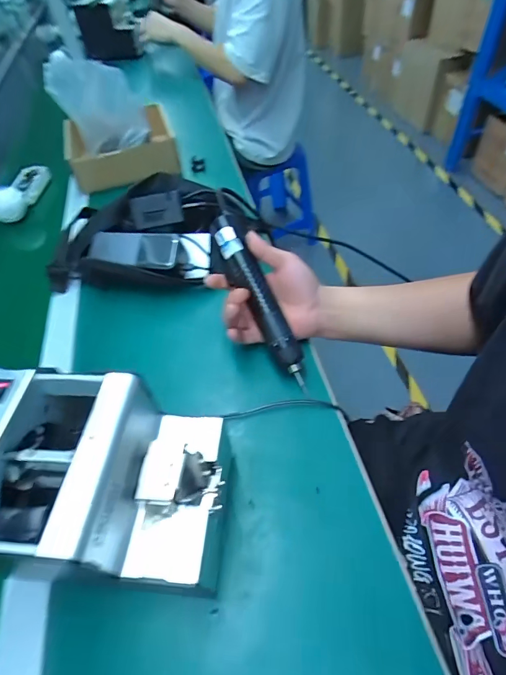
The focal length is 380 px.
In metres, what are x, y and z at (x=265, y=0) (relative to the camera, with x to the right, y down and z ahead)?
(0.030, -0.849, 0.948)

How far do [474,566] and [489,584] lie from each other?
1.5 centimetres

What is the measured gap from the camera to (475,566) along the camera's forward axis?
1.053ft

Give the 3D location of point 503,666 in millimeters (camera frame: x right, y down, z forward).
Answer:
(187, 246, 282)

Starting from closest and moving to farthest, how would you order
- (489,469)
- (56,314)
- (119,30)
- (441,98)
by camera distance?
1. (489,469)
2. (56,314)
3. (119,30)
4. (441,98)

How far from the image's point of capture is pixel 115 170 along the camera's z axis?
0.727 m

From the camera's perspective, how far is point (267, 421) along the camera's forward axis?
0.410 metres

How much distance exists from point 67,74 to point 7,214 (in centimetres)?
28.3

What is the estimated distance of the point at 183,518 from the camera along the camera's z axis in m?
0.278

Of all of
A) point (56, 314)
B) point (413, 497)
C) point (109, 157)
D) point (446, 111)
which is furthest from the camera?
point (446, 111)

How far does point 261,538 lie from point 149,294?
0.362 m

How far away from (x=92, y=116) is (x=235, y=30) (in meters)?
0.525

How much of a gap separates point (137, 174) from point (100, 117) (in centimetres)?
18.3

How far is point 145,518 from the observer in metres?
0.277

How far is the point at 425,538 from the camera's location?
36.9cm

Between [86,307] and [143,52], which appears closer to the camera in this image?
[86,307]

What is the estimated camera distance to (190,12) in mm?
1393

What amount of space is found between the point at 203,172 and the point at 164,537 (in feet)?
2.270

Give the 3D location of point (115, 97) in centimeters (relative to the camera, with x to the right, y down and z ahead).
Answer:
(-27.0, -47.3, 74.1)

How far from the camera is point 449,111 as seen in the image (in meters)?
1.986

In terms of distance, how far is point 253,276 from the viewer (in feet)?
1.442

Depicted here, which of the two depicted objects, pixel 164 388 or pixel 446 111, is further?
pixel 446 111

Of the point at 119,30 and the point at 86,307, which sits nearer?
the point at 86,307
